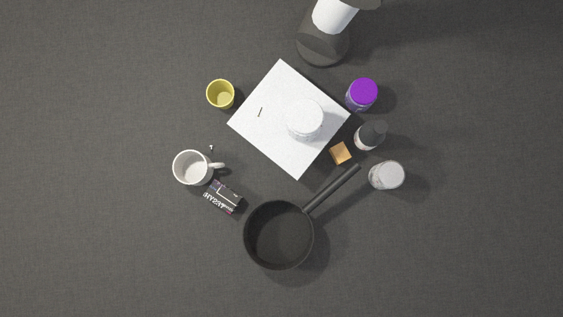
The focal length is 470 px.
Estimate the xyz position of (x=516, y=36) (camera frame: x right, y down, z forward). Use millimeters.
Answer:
(617, -321, 1235)

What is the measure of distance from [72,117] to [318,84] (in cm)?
65.0

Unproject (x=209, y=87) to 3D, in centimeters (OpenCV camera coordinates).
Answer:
(-17.7, -17.5, 115.3)

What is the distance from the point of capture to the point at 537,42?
1233 mm

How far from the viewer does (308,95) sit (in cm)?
112.2

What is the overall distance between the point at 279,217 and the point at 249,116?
0.894 ft

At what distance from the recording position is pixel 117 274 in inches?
47.02

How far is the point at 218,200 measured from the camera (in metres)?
1.15

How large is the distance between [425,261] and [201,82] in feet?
2.42

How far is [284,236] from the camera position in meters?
1.19

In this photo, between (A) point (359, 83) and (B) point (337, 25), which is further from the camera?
(A) point (359, 83)

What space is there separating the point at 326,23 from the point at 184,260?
0.67m

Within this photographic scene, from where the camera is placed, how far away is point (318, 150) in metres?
1.11

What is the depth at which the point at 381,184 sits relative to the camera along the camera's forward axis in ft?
3.58

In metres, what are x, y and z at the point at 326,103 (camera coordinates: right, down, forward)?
(0.107, -0.131, 1.120)

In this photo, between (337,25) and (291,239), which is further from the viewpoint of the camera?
(291,239)

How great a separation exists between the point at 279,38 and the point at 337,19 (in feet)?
1.04

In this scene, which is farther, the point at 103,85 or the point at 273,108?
the point at 103,85

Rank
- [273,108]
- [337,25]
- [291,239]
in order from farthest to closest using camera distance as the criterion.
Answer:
1. [291,239]
2. [273,108]
3. [337,25]

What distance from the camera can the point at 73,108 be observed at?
1.23 metres

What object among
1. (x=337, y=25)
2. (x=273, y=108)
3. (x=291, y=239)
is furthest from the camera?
(x=291, y=239)

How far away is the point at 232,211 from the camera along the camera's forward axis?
1159 millimetres

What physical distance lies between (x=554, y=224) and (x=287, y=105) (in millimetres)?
742
